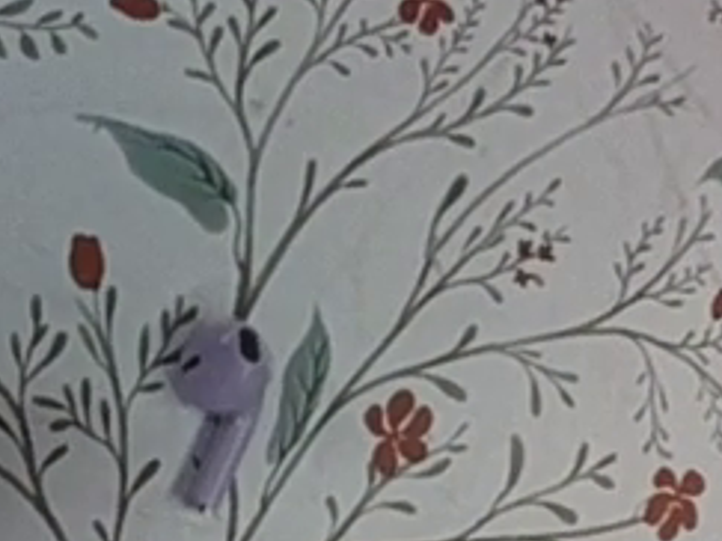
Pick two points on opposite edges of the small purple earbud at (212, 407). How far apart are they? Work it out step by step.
Actual span ≈ 3.3 cm
Endpoints: (187, 499), (237, 322)
Span in pixels = √((237 - 187)² + (499 - 322)²) = 184 px
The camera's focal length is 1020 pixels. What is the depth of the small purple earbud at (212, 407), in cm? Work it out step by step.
Distance = focal length × actual span / span in pixels = 1020 × 3.3 / 184 = 18.3 cm
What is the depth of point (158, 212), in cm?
17.9
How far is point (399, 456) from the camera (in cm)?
18.6
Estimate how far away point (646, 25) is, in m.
0.226
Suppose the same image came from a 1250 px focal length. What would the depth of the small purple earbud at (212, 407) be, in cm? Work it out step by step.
Distance = focal length × actual span / span in pixels = 1250 × 3.3 / 184 = 22.4 cm
